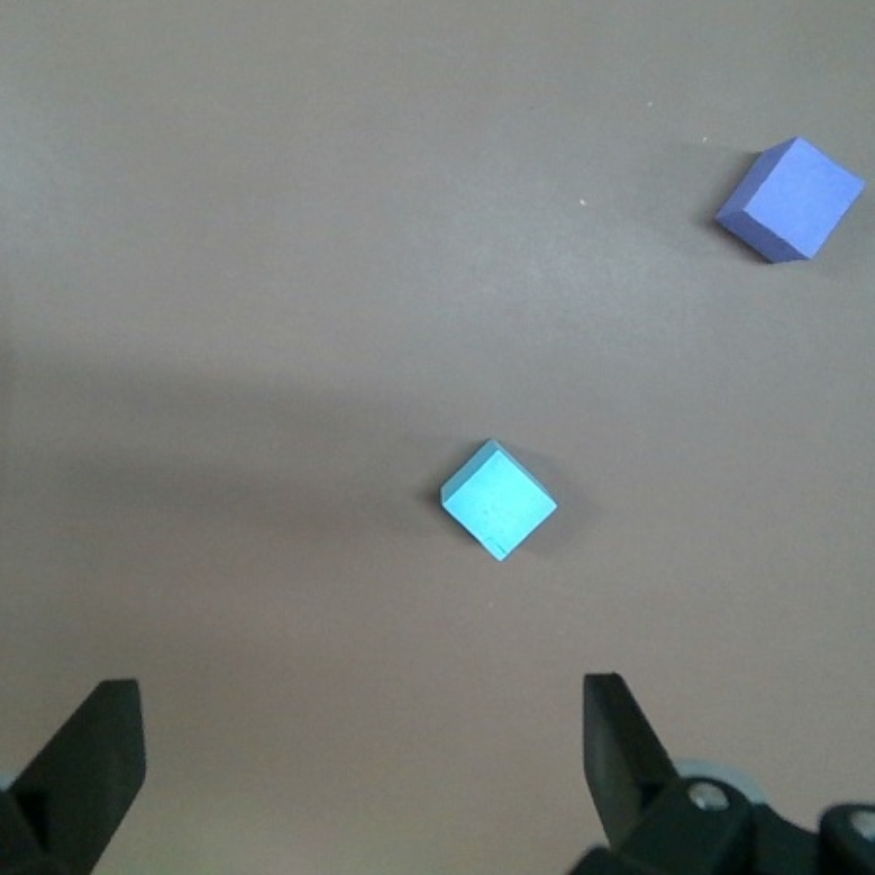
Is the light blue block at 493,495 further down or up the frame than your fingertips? The light blue block at 493,495 is further up in the frame.
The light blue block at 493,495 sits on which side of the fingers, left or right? Right for the light blue block at 493,495.
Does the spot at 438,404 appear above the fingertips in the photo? Yes.
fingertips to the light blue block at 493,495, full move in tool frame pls It's 7.3 cm right, 4.5 cm down and 38.2 cm forward in the gripper's frame.
